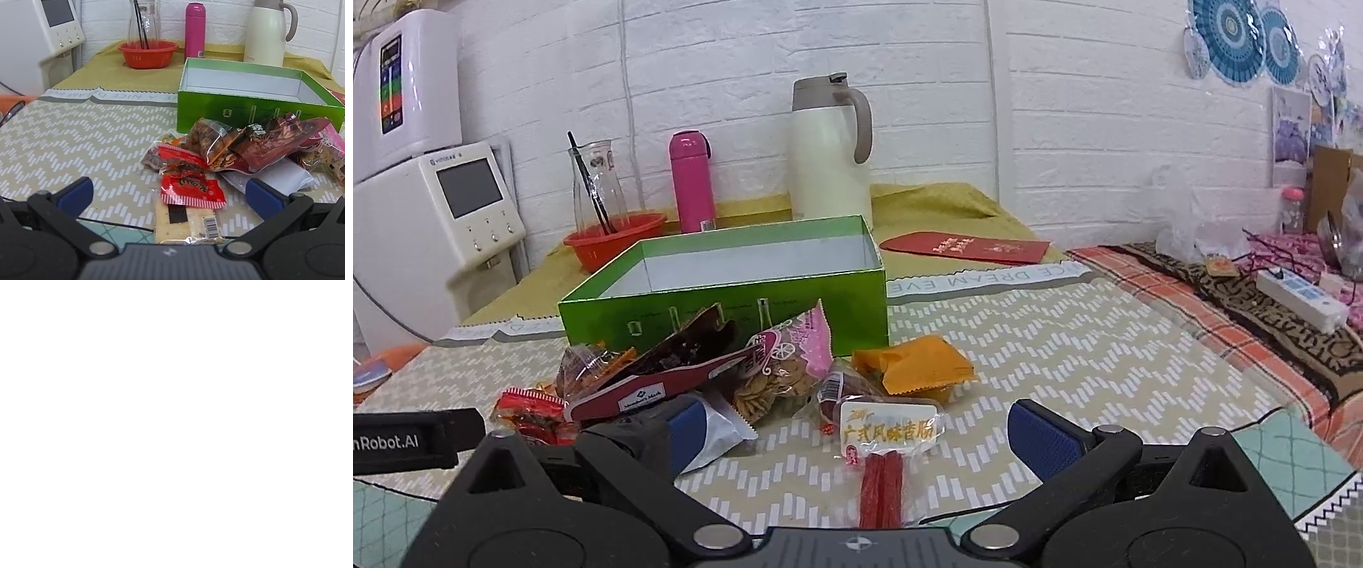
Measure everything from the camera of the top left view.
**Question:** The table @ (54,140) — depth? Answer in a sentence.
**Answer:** The table @ (54,140) has a depth from the camera of 33.3 centimetres.

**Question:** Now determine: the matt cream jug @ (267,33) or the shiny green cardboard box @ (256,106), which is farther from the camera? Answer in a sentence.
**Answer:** For the matt cream jug @ (267,33) versus the shiny green cardboard box @ (256,106), the deeper object is the matt cream jug.

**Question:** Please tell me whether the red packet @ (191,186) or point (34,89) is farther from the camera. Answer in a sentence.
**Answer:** Of the pair the red packet @ (191,186) and point (34,89), the one farther out is point (34,89).

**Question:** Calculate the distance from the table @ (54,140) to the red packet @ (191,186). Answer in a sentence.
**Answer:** The distance separating the table @ (54,140) and the red packet @ (191,186) is roughly 22.9 centimetres.

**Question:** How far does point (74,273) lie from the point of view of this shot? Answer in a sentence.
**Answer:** Looking through the camera, point (74,273) is about 4.9 centimetres away.

